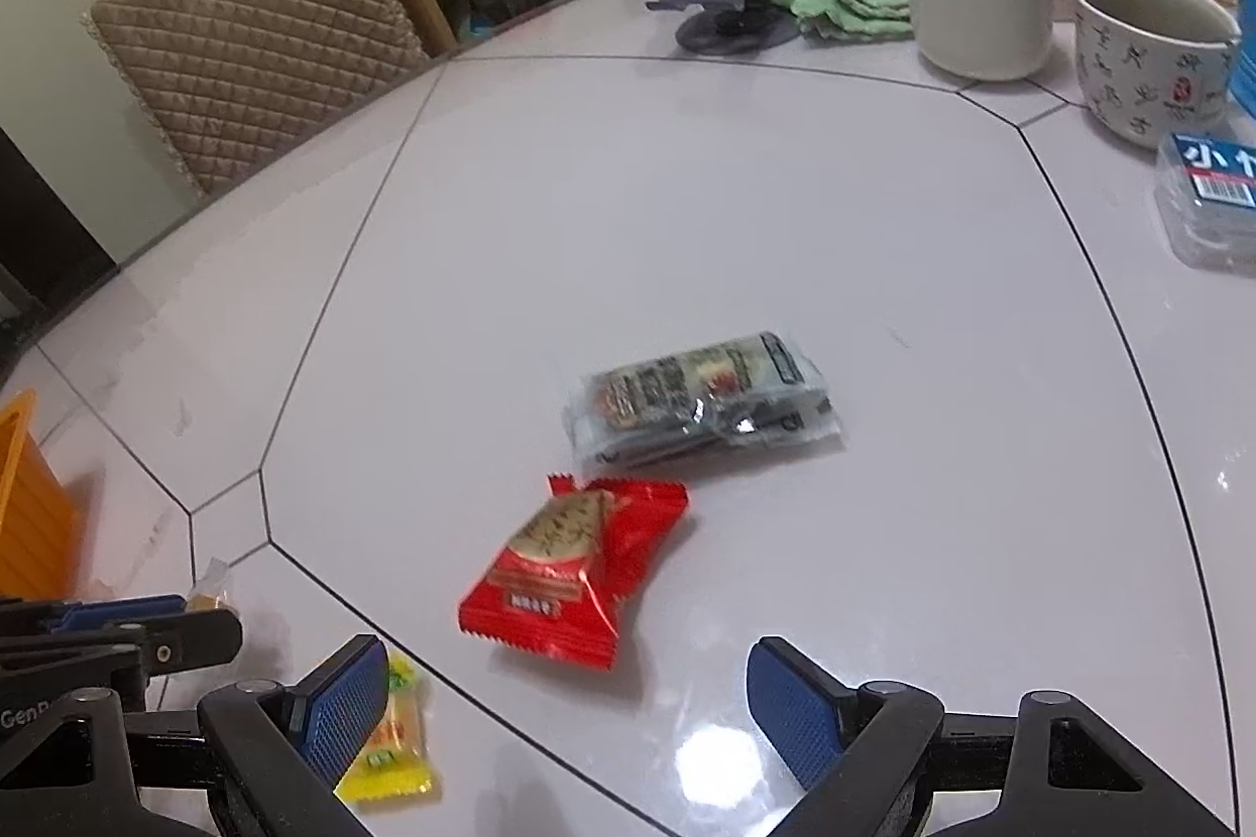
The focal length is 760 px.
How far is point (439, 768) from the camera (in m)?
0.225
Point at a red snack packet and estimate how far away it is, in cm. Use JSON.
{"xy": [575, 567], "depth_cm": 21.1}
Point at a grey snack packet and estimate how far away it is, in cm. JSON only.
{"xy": [700, 400], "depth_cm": 23.7}
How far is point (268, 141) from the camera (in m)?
1.042
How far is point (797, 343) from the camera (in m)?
0.270
